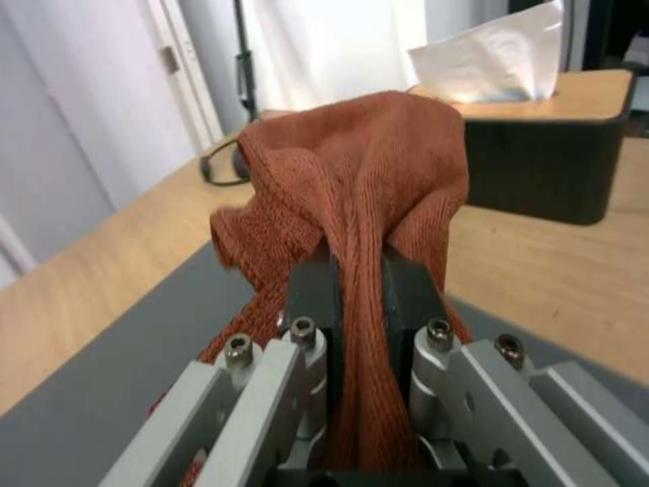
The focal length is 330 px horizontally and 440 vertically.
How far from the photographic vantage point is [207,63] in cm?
84.7

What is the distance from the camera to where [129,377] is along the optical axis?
32.1 cm

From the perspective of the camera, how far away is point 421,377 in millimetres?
85

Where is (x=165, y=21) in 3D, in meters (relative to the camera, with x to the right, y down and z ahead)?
(-0.380, -0.395, 0.772)

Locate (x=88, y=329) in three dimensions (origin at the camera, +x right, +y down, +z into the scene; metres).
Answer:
(-0.297, 0.080, 0.408)

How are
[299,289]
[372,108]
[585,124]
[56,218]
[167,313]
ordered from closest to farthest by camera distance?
[299,289] → [372,108] → [585,124] → [167,313] → [56,218]

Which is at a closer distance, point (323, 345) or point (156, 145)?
point (323, 345)

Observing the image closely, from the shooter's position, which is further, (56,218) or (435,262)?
(56,218)

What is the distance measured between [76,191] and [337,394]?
78.3 cm

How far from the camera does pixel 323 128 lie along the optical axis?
0.175 metres

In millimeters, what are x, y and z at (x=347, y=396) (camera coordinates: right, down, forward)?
(7, 35, 100)

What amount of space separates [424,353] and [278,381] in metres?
0.037

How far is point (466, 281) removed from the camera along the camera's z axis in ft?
0.939

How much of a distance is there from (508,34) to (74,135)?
2.484ft

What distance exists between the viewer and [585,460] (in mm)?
53

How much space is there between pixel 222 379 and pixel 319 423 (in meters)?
0.028

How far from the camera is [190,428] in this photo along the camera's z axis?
65 mm

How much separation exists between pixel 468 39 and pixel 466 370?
27.4cm

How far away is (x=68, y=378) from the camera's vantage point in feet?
1.145

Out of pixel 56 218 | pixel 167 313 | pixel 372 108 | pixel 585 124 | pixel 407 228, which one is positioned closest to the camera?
pixel 407 228

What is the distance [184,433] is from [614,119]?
12.30 inches

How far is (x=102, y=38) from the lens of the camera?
2.104ft

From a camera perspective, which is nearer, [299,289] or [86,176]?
[299,289]
